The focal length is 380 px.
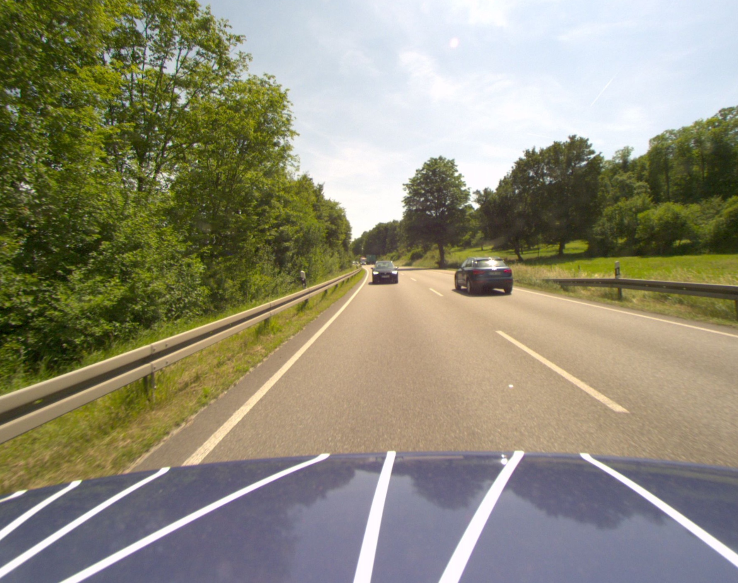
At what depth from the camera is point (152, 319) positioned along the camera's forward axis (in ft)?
29.9

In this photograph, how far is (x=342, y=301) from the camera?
16.2 m

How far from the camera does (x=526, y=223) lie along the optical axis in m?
56.5

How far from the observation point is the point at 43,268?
7.16m

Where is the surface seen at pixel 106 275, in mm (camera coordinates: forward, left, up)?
(7066, 4648, 304)

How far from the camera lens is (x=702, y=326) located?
761 cm

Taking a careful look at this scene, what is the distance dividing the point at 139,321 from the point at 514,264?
1165 centimetres

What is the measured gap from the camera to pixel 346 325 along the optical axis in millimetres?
10082

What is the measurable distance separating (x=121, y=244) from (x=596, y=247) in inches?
2097

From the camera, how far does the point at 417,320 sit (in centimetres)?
1035

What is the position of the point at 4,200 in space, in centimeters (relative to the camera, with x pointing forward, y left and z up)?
(628, 573, 146)

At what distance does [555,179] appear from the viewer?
51.1 metres

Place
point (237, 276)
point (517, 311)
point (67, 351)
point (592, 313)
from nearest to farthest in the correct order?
point (67, 351) < point (592, 313) < point (517, 311) < point (237, 276)

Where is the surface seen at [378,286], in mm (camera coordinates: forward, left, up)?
(23759, -679, 344)

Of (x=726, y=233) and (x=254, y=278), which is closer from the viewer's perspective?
(x=254, y=278)

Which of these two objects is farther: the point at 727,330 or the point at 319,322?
the point at 319,322

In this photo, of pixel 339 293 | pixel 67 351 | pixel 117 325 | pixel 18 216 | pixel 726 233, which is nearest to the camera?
pixel 18 216

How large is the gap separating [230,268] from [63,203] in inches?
317

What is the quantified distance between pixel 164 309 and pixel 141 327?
2.05 ft

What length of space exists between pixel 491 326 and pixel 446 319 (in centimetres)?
158

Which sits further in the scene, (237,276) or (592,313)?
(237,276)

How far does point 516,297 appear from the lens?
1447 cm

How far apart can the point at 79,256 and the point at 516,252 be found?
7896 centimetres
